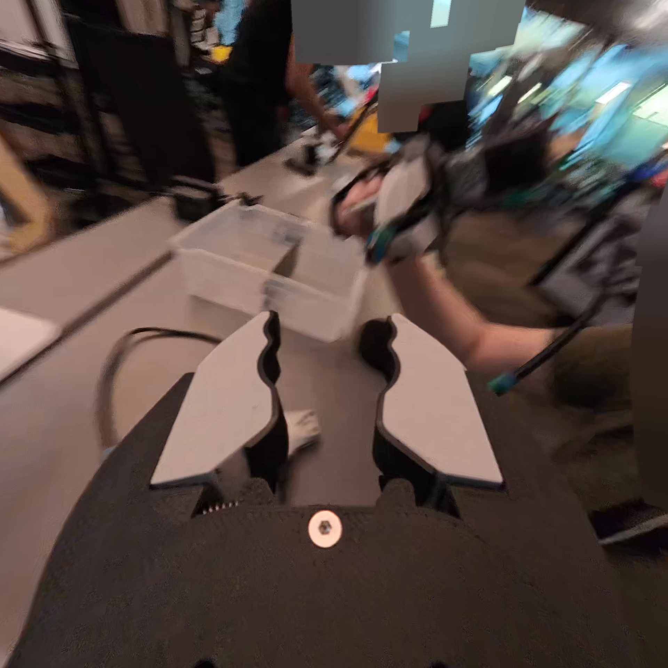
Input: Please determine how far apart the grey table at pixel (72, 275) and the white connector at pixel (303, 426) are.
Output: 454 millimeters
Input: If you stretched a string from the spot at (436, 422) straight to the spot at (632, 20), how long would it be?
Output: 7092 millimeters
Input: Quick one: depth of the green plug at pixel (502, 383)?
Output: 244 millimeters
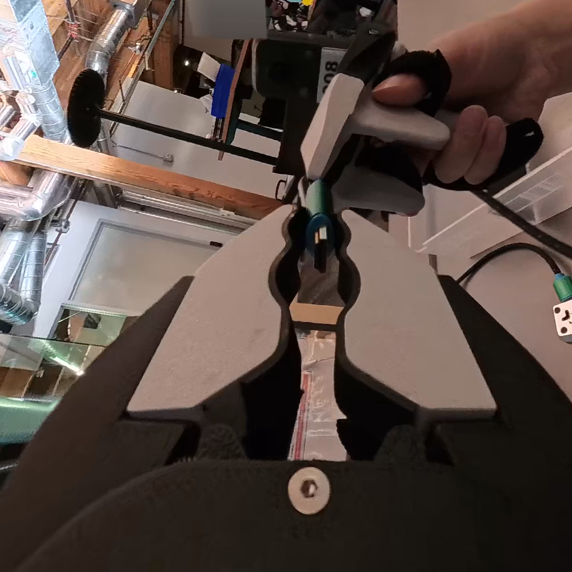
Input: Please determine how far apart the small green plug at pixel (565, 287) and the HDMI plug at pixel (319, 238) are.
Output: 377 millimeters
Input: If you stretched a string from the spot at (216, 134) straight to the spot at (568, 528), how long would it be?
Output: 2901 millimeters
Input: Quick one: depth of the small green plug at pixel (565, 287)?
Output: 361 millimeters
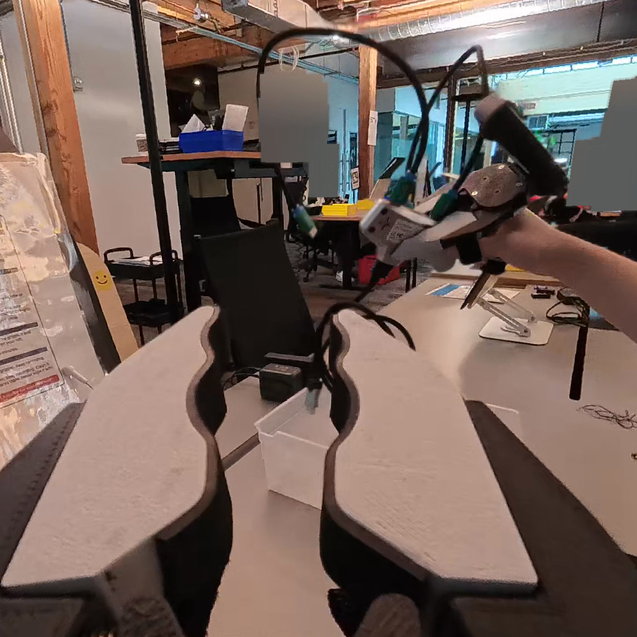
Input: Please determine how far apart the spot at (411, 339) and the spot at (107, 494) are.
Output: 1292 millimeters
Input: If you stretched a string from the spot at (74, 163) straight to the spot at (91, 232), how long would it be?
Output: 417 millimeters
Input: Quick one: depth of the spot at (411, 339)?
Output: 1331 millimeters
